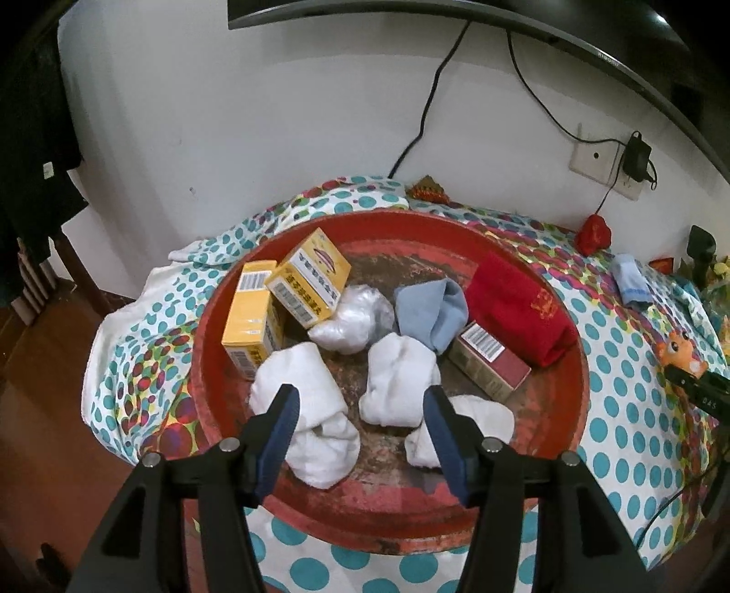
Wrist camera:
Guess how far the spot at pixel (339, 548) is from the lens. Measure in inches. 4.9 in
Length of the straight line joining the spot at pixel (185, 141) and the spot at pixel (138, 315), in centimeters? 37.2 cm
